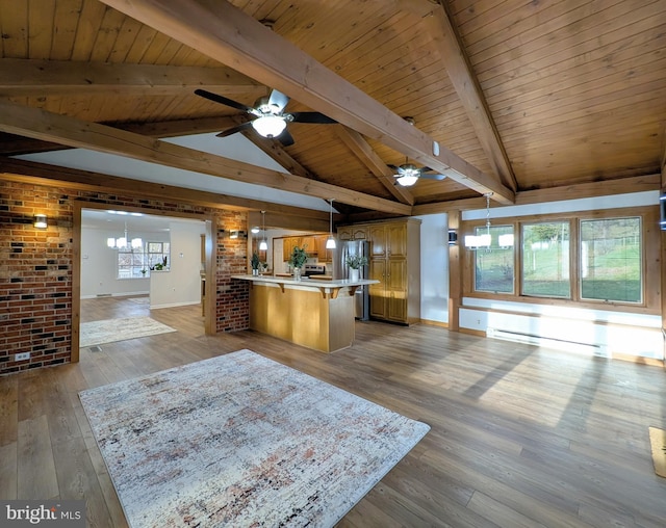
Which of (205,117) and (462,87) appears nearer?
(462,87)

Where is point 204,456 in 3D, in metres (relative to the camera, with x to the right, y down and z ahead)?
(-0.94, 1.42, 2.18)

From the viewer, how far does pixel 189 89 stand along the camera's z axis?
3041 mm

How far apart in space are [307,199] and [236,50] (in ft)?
18.0

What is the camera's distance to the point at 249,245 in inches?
246

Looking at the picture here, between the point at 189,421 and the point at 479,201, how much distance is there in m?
5.76

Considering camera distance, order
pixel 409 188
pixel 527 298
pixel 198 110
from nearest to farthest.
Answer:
1. pixel 198 110
2. pixel 527 298
3. pixel 409 188

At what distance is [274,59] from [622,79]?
381 centimetres

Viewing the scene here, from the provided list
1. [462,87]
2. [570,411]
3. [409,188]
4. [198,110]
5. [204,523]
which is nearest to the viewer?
[204,523]

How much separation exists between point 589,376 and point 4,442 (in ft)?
19.3

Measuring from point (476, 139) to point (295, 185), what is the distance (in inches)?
113

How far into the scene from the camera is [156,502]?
1760mm

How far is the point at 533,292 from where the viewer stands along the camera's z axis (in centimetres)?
540

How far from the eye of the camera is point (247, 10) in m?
2.63

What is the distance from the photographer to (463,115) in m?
4.19

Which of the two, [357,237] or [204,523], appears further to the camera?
[357,237]

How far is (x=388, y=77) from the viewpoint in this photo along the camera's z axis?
382cm

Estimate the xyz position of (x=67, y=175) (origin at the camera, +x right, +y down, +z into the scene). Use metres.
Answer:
(-3.51, -1.17, 3.91)

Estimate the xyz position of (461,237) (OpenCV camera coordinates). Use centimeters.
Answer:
(262, -54, 606)

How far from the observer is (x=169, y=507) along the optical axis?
1.72 m

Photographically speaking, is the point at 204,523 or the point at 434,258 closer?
the point at 204,523

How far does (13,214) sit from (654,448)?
23.3 feet

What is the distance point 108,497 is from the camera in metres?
1.81
